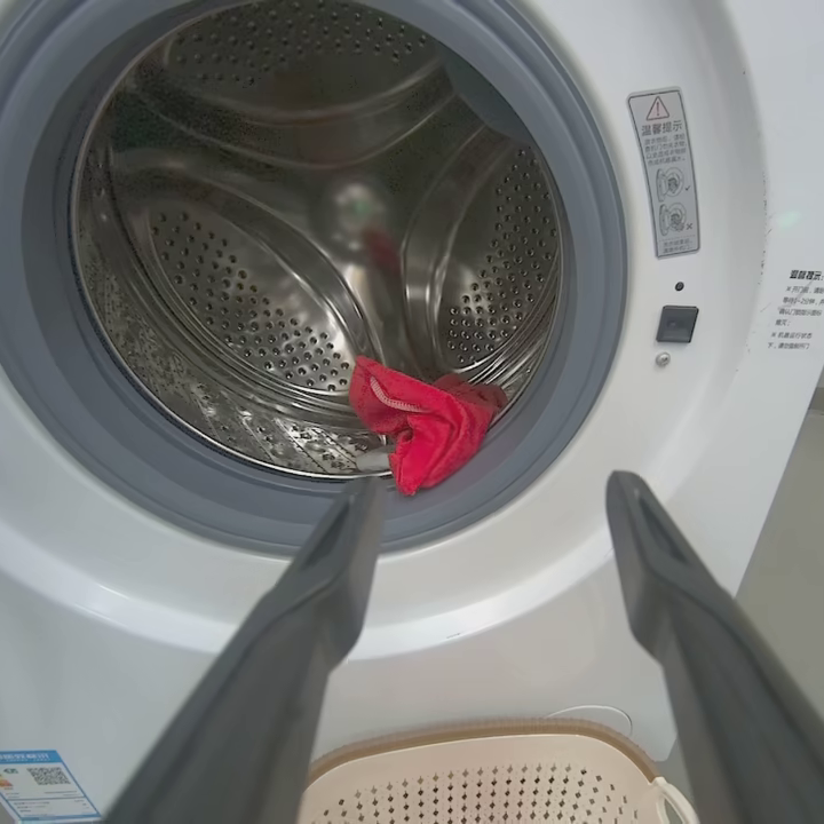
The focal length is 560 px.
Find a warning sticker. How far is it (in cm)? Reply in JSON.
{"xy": [659, 118], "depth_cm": 26.1}
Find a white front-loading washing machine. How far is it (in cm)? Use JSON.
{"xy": [176, 201], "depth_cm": 54.8}
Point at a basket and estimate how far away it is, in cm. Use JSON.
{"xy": [507, 770], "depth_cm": 43.4}
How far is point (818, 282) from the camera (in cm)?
29.9
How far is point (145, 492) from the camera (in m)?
0.314
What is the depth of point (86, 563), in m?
0.327
